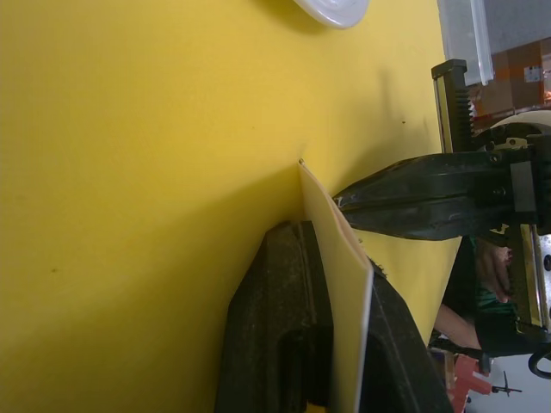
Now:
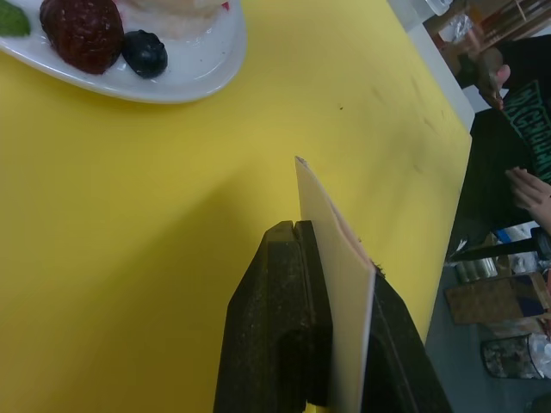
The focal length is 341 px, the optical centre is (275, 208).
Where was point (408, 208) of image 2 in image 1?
hidden
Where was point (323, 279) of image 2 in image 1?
on the gripper
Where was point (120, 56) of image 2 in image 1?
out of view
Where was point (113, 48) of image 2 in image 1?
moved
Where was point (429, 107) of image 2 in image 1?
hidden
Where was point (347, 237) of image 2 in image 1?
on the gripper
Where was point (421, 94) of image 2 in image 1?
hidden
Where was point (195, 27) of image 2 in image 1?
out of view
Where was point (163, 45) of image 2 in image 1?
out of view
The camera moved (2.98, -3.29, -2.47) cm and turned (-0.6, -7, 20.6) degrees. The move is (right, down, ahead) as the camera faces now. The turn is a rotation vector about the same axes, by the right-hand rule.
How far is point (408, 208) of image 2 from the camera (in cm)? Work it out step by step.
Match in image 1: hidden, so can't triangulate
Depth: about 22.0 cm
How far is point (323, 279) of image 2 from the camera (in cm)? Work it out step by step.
Match in image 1: it moves with the camera, so can't triangulate
Depth: about 6.6 cm
